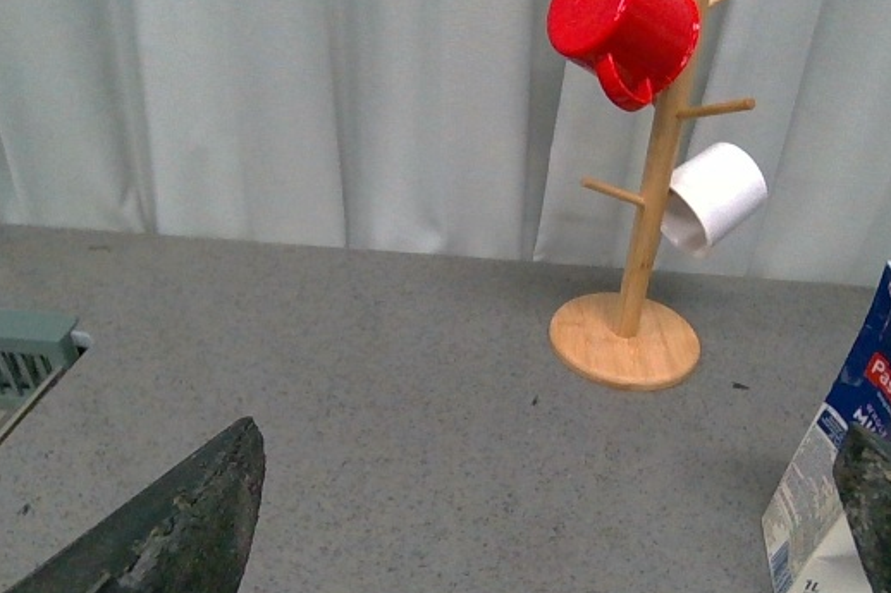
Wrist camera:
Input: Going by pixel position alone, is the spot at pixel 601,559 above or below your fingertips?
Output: below
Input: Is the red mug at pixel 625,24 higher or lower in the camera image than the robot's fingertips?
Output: higher
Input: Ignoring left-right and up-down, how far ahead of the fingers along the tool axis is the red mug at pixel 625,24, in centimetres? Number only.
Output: 34.8
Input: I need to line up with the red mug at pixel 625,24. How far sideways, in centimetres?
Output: right: 7.4
